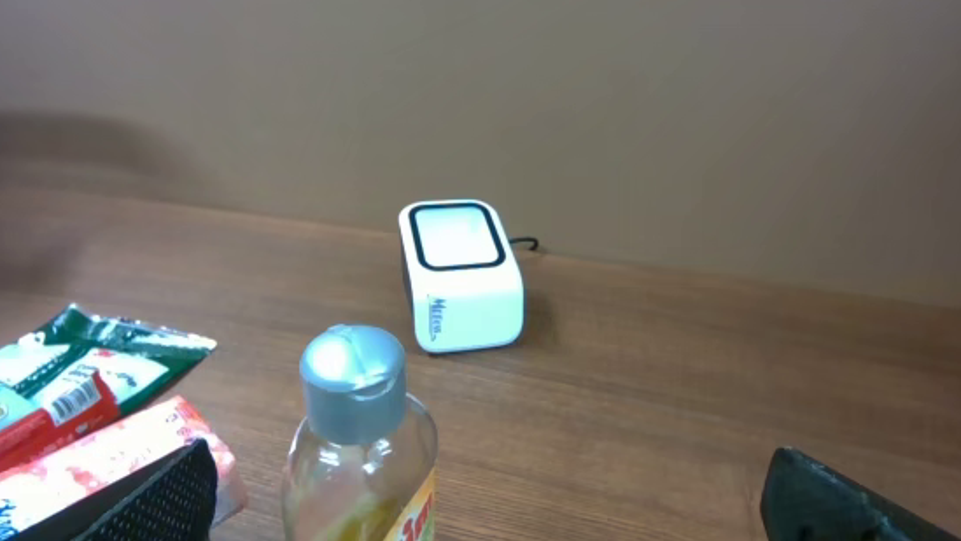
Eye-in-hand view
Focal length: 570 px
> Is the statement 'the package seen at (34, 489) is to the left of the gripper, as the camera sees it' true or false?
True.
> If you rotated the image a full 360 degrees, which side of the package would the yellow bottle seen at (357, 480) be on, left or right?
Right.
